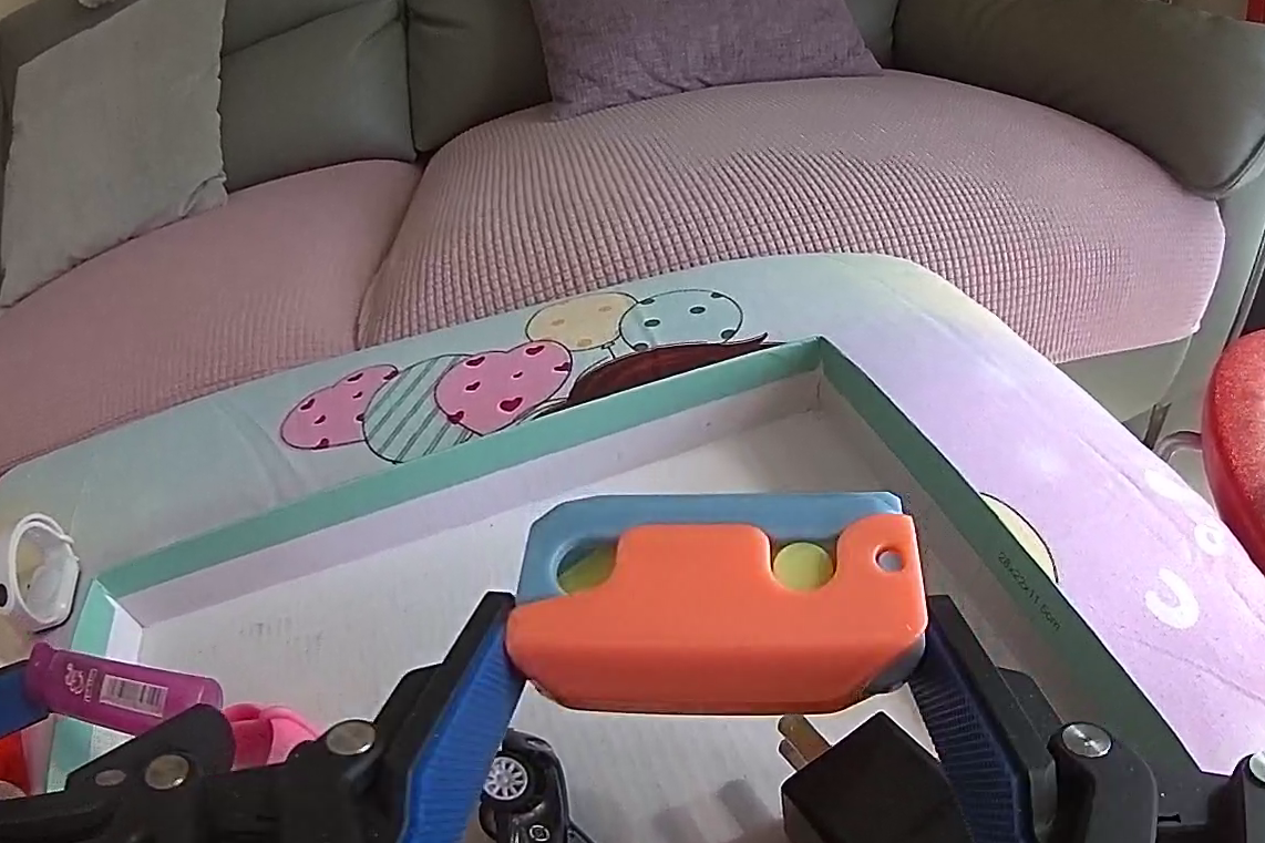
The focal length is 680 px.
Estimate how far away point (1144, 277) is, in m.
0.52
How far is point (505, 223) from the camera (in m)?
0.45
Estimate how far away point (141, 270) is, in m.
0.49
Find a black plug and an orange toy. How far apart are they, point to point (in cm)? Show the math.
Black plug: at (873, 813), depth ≈ 10.7 cm
Orange toy: at (695, 628), depth ≈ 10.3 cm
Gap across the image ≈ 5.0 cm
Depth gap = 10.7 - 10.3 = 0.4 cm
Distance = √(gap across the image² + depth gap²) = √(5.0² + 0.4²) = 5.0 cm
